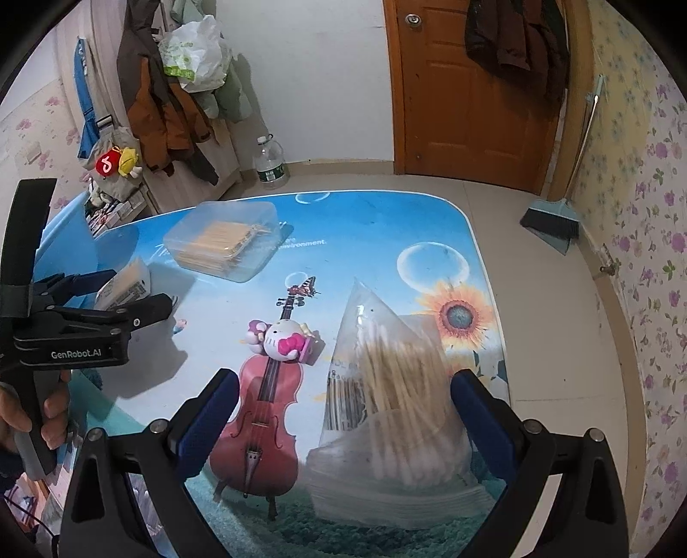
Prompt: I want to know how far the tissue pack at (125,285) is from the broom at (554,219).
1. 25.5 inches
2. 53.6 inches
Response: 2

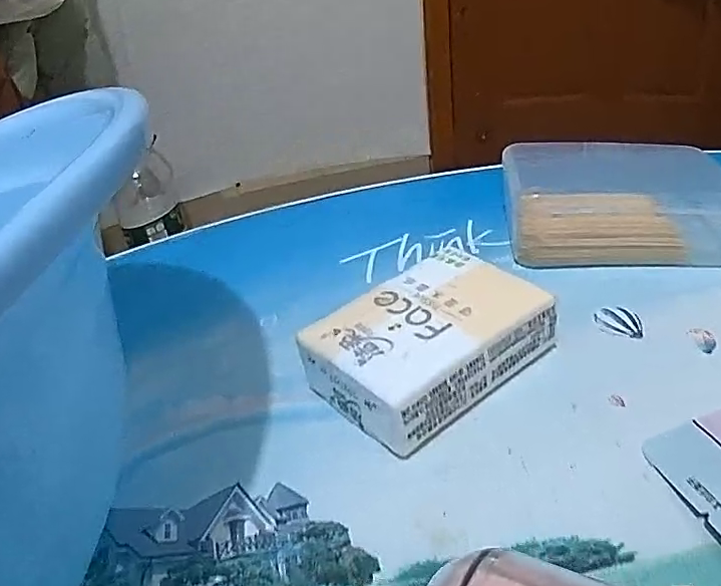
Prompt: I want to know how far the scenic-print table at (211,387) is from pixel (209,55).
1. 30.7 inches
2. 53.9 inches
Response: 2

